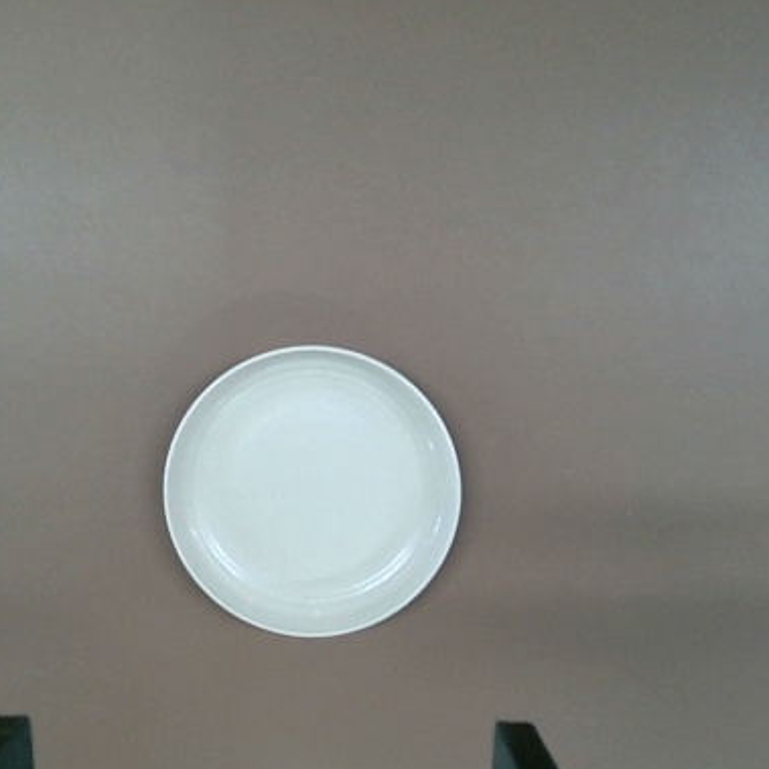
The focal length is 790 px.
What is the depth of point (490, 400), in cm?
53.4
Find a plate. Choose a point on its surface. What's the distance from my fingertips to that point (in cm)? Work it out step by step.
Where the fingertips would meet: pixel (269, 739), depth ≈ 16.4 cm
Plate: pixel (313, 471), depth ≈ 54.0 cm
Forward = object depth − fingertip depth = 54.0 − 16.4 = 37.6 cm
Right of the fingertips ≈ 0.5 cm
Down from the fingertips ≈ -4.7 cm
Distance = √(forward² + right² + down²) = √(37.6² + 0.5² + (-4.7)²) = 37.9 cm
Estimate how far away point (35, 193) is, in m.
0.52
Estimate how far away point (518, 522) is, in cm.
54.6
